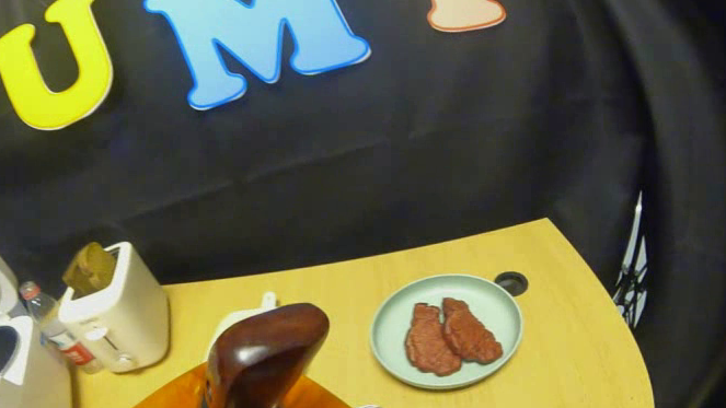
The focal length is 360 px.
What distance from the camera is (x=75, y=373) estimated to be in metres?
0.41

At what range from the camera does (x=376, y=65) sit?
22.78 inches

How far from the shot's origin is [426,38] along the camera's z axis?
56.5cm

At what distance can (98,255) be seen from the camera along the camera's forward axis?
0.45 metres

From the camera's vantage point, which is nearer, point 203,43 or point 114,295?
point 114,295

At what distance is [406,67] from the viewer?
58.5 centimetres

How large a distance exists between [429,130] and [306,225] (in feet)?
1.05

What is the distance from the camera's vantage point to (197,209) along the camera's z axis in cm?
64.8

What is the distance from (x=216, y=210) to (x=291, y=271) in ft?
0.68

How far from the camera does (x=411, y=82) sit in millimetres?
596

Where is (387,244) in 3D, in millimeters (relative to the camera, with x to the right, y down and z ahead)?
(53, 93, 733)

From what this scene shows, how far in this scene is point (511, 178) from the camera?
2.253ft

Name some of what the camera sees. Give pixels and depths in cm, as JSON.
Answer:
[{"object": "wooden spoon", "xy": [261, 369], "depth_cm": 7.5}, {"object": "white toaster", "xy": [118, 309], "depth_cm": 38.7}]

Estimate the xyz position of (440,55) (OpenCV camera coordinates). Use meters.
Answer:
(0.163, -0.295, 0.579)

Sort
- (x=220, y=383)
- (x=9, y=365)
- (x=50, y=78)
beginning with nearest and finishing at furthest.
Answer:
(x=220, y=383) → (x=9, y=365) → (x=50, y=78)

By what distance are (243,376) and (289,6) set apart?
2.049ft

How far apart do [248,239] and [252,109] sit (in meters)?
0.30

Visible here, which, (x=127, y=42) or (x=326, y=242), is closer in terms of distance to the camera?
(x=127, y=42)
